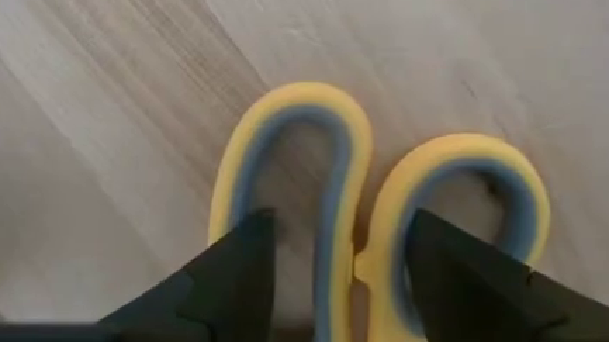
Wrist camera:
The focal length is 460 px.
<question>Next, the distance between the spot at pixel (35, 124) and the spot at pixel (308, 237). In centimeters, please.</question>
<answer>6.4 cm</answer>
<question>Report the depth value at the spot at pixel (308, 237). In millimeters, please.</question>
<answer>101 mm</answer>
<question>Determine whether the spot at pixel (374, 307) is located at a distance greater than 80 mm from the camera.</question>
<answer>yes</answer>
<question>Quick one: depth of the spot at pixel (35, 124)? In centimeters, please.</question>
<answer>9.8 cm</answer>
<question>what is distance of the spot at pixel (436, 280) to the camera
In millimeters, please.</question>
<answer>86 mm</answer>
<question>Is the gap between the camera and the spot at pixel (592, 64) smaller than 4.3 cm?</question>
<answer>no</answer>
